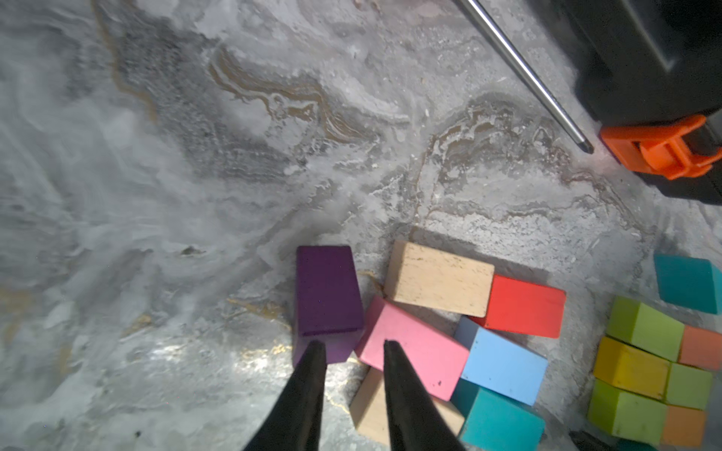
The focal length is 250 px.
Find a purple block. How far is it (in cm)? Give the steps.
Position in the image: (329, 309)
Edges: (296, 305), (362, 307)
Span in the image = √((362 − 296)² + (307 − 305)²) = 66 px
Real span ≈ 2.9 cm
Distance = focal length × real span / span in the image = 250 × 2.9 / 66 = 11.0 cm
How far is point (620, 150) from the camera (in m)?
0.181
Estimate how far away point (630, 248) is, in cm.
20.0
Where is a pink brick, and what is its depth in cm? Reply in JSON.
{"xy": [437, 356], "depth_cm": 13.9}
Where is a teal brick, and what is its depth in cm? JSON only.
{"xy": [502, 426], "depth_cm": 15.3}
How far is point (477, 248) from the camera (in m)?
0.161
